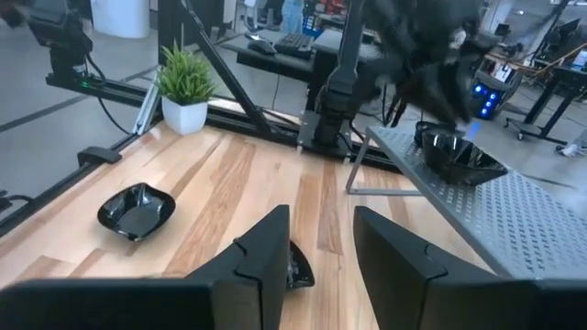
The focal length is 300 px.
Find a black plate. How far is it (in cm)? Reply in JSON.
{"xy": [138, 210], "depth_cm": 39.4}
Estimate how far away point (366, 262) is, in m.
0.091
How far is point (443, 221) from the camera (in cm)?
55.0
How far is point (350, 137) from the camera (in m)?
0.687
